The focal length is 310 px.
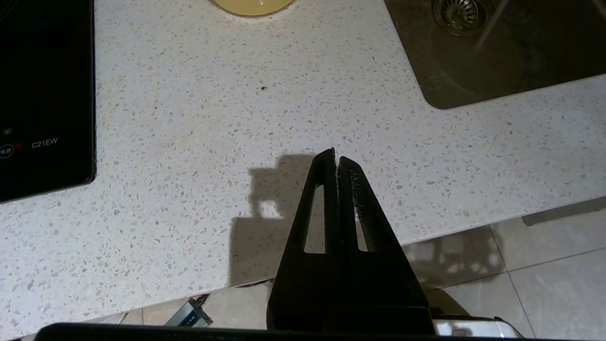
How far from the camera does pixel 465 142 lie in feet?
0.84

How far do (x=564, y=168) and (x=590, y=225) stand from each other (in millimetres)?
1034

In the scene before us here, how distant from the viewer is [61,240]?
243 millimetres

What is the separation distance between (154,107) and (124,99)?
3.1 centimetres

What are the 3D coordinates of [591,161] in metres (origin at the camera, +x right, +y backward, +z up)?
(0.233, -0.247, 0.011)

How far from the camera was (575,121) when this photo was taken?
0.846ft

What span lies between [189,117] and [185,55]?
0.222ft

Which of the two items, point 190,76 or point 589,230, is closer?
point 190,76

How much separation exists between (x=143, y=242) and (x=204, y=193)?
0.06 m

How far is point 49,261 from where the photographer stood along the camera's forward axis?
0.784 ft

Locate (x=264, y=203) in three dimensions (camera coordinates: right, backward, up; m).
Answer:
(-0.032, -0.246, -0.023)

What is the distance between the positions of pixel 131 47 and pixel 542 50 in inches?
15.22

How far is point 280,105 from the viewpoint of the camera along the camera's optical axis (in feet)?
0.89

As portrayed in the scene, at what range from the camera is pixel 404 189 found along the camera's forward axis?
246 mm

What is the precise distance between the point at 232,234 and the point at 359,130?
134 mm

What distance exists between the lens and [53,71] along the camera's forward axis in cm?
28.5

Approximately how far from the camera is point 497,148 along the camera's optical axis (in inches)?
9.97

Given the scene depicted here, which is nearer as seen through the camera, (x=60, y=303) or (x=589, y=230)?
(x=60, y=303)

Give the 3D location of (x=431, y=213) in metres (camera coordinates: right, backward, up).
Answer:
(0.099, -0.239, -0.030)

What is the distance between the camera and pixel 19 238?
0.24 m
